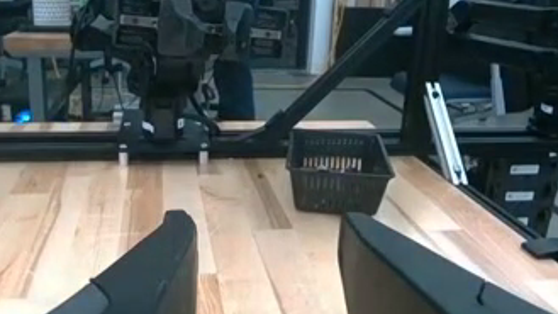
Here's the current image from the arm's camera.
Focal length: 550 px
By my estimate, the surface at (112, 138) is 78 centimeters from the camera.
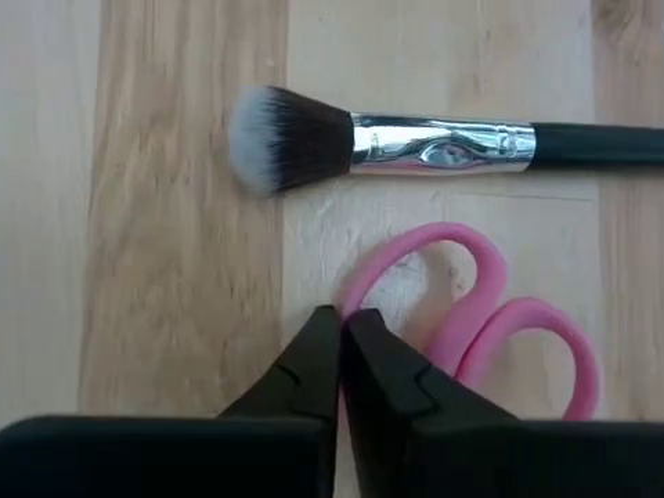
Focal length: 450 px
By my estimate, the surface at (314, 396) is 6 centimeters from the camera.
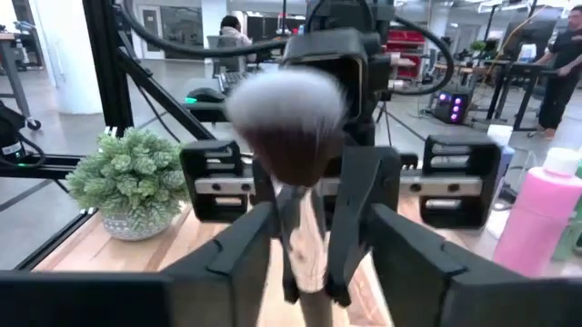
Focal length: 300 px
By my estimate, the surface at (396, 251) is 8 centimeters from the camera.
